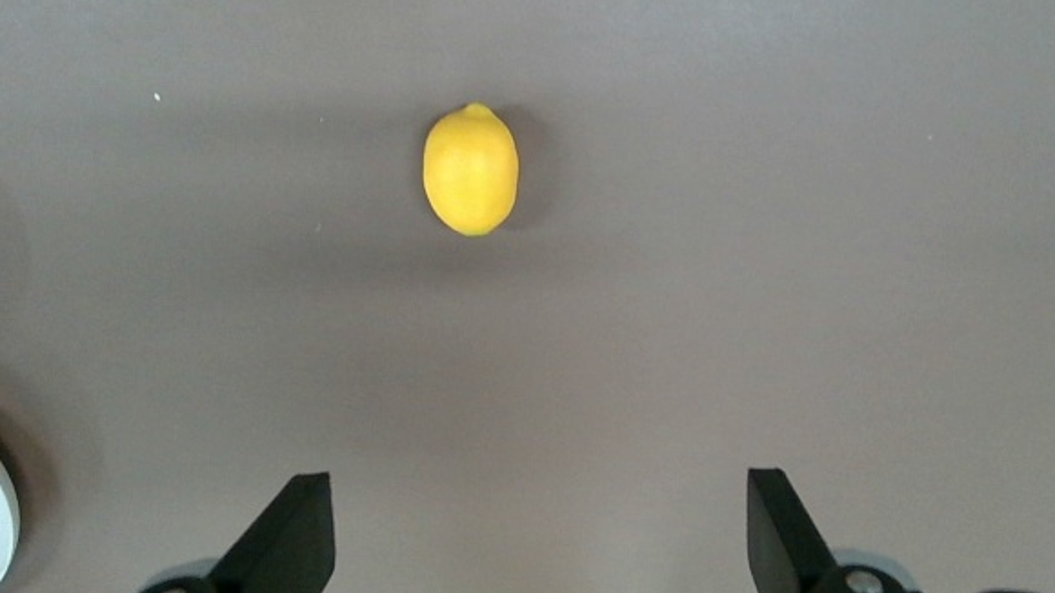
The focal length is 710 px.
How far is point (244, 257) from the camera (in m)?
0.54
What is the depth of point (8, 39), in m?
0.50
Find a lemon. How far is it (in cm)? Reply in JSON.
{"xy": [470, 151], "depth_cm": 46.8}
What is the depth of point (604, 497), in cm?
60.3
